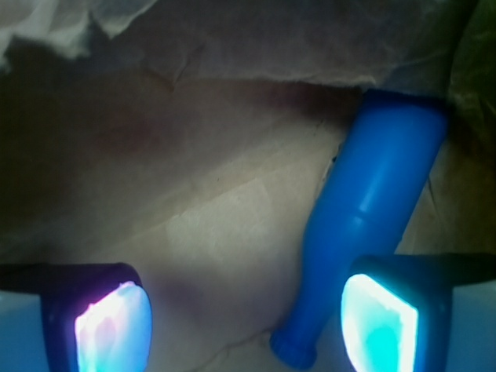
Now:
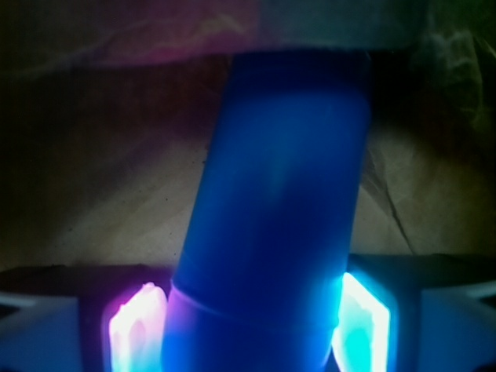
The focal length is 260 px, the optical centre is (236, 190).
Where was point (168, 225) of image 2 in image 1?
[290, 168]
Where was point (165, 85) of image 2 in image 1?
[304, 84]
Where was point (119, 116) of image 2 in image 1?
[273, 99]
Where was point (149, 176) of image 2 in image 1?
[283, 137]
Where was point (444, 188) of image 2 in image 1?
[464, 176]
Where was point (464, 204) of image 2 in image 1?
[475, 188]
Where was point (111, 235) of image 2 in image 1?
[256, 168]
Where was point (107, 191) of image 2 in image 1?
[258, 142]
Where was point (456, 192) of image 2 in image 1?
[471, 180]
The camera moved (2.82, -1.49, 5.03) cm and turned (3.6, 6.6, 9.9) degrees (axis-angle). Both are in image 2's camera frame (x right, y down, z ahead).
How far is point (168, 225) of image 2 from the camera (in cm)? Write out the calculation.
In image 1: (290, 168)
Lens distortion: small
With the camera's turn undone = (290, 168) rotated by (-3.6, -6.6, -9.9) degrees = (256, 178)
Disparity in x = 256 - 168 = 88 px
Pixels from centre = 256 - 236 = 20 px
Depth = (focal length × move right - pixels from centre × move ahead) / disparity = (260 × 2.82 - 20 × 5.03) / 88 = (733.2 - 100.6) / 88 = 632.6 / 88 = 7.2 cm
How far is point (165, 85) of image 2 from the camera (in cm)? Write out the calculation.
In image 1: (304, 84)
Lens distortion: small
With the camera's turn undone = (304, 84) rotated by (-3.6, -6.6, -9.9) degrees = (255, 97)
Disparity in x = 255 - 165 = 90 px
Pixels from centre = 255 - 236 = 19 px
Depth = (focal length × move right - pixels from centre × move ahead) / disparity = (260 × 2.82 - 19 × 5.03) / 90 = (733.2 - 95.57) / 90 = 637.63 / 90 = 7.1 cm
